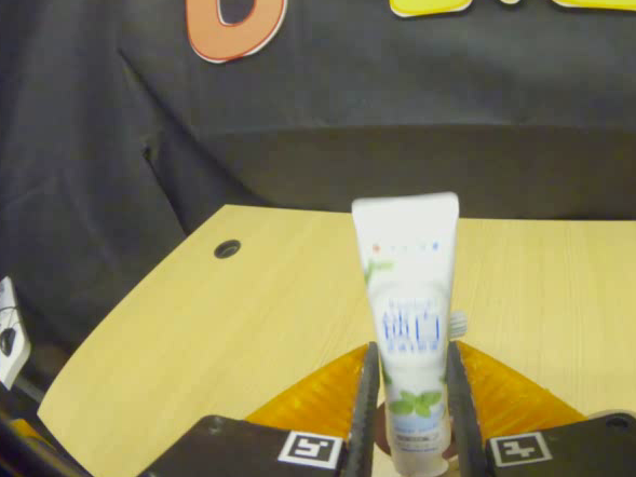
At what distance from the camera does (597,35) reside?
0.231 meters

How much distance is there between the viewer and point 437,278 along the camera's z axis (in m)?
0.114

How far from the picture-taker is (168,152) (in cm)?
78.2

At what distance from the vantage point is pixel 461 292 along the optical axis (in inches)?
15.42

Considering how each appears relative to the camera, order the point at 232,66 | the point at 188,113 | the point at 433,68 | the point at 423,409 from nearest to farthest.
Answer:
the point at 423,409, the point at 433,68, the point at 232,66, the point at 188,113

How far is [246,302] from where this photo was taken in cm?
47.9

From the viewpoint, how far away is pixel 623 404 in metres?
0.183

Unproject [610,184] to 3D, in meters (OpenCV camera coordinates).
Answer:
(0.389, -0.074, 0.337)

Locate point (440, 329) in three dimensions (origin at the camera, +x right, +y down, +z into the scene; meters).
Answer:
(0.043, 0.040, 0.119)

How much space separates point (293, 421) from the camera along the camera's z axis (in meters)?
0.094

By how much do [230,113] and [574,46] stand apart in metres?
0.571

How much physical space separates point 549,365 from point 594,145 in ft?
1.040

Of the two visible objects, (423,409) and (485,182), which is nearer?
(423,409)

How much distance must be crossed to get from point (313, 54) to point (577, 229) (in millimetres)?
488

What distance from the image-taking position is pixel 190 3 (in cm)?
50.6

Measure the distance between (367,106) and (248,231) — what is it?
0.336 meters

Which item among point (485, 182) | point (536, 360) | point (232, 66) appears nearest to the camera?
point (536, 360)

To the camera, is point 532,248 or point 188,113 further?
point 188,113

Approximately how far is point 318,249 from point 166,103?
1.705ft

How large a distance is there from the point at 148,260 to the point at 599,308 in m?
0.964

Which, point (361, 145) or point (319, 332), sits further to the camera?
point (361, 145)

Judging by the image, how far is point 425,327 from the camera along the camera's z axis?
0.119 meters

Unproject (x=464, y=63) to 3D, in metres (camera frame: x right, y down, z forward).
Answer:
(0.173, -0.250, 0.351)
